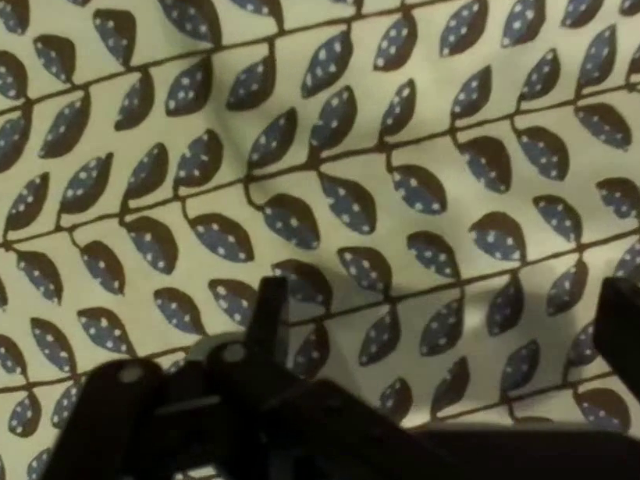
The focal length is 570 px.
**Question:** How far from the camera would you say the surface at column 19, row 96 is?
**Answer:** The surface at column 19, row 96 is at a depth of 7.1 inches.

**Question:** Tell me the distance from the viewpoint to the surface at column 574, row 259.
**Answer:** The surface at column 574, row 259 sits 7.0 inches from the camera.

**Question:** Which has the larger distance to the camera, the surface at column 468, row 62 or the surface at column 208, row 368?
**Answer:** Of the surface at column 468, row 62 and the surface at column 208, row 368, the one with the larger depth is the surface at column 468, row 62.

**Question:** Has the surface at column 223, row 5 got more than 10 inches of space between it and the camera?
**Answer:** no

**Question:** From this vantage point, how far off is the surface at column 290, row 156?
**Answer:** In this image, the depth of the surface at column 290, row 156 is roughly 6.8 inches.

**Question:** Is the separation between the surface at column 444, row 41 and the camera under 4 inches?
**Answer:** no

